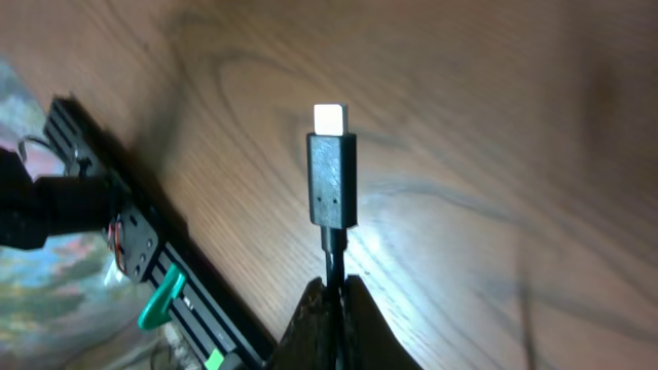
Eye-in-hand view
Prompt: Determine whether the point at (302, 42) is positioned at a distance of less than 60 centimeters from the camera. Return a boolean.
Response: True

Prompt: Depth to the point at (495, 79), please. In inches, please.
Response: 8.0 inches.

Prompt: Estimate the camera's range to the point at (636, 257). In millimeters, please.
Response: 171 millimeters.

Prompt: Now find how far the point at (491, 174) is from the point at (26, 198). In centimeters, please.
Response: 37.6 centimeters.

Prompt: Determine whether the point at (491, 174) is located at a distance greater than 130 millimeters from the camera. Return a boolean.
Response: True

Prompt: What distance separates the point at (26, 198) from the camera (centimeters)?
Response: 29.0 centimeters.

